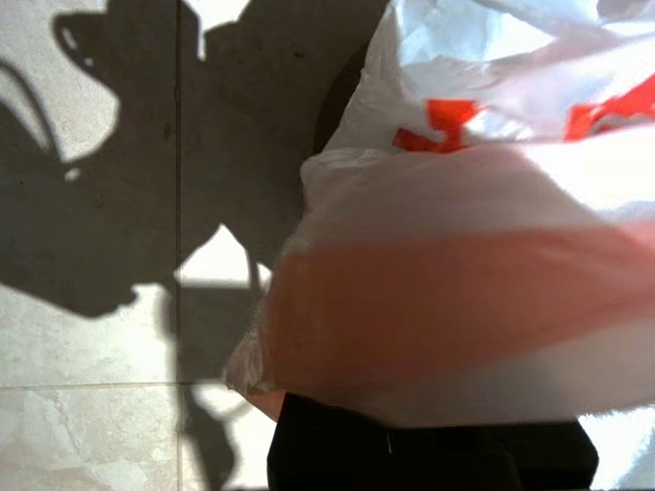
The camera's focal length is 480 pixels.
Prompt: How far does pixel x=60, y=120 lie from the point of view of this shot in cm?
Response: 32.0 cm.

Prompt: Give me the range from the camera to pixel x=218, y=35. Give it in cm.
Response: 32.0 cm.

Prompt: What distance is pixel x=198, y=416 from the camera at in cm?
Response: 39.0 cm.

